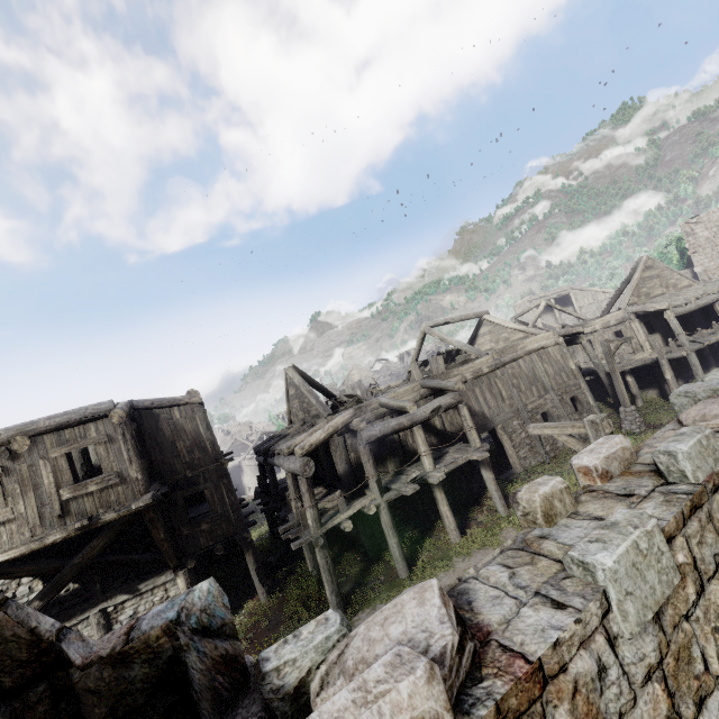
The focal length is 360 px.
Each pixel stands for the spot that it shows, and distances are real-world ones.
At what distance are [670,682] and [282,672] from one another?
82.8 inches

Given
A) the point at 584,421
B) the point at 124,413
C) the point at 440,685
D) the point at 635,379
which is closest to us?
the point at 440,685

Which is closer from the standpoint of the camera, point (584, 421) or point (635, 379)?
point (584, 421)

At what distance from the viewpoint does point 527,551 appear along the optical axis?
238 cm

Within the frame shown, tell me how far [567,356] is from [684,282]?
14158mm

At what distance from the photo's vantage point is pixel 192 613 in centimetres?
173

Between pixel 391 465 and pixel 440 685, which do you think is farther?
pixel 391 465

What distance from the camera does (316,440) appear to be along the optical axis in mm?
12281

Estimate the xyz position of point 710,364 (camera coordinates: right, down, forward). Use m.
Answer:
(23.35, 0.34, 23.91)

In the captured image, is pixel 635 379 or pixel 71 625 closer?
pixel 71 625

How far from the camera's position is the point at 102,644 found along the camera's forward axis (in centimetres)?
161

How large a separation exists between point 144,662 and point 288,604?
531 inches

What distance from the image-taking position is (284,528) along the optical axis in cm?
1323

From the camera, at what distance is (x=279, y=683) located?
1589 mm

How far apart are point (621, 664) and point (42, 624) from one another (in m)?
2.72

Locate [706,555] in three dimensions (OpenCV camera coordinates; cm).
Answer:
(233, 132, 241)

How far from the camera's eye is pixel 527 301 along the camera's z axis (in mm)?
47906

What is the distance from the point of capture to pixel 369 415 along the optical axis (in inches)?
601

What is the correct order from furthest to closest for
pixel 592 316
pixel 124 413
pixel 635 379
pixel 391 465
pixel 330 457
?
1. pixel 592 316
2. pixel 635 379
3. pixel 330 457
4. pixel 391 465
5. pixel 124 413

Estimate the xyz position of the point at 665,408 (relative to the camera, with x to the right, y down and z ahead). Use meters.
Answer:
(16.90, 2.70, 19.84)

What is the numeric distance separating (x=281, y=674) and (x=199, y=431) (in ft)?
43.7

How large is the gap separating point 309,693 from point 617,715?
150 cm

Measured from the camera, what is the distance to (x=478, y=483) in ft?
53.3
